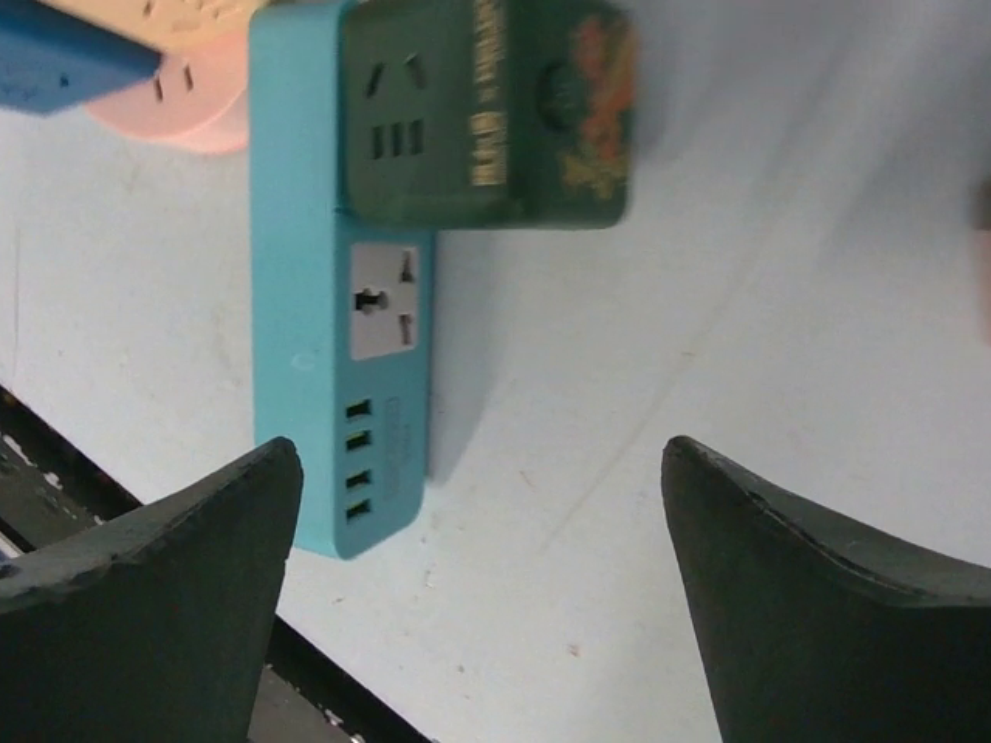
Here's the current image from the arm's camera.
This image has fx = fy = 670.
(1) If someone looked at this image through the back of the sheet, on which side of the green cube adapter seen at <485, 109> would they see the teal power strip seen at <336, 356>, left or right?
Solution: right
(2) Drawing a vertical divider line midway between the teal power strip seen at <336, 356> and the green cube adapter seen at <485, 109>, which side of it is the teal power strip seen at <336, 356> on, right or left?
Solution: left
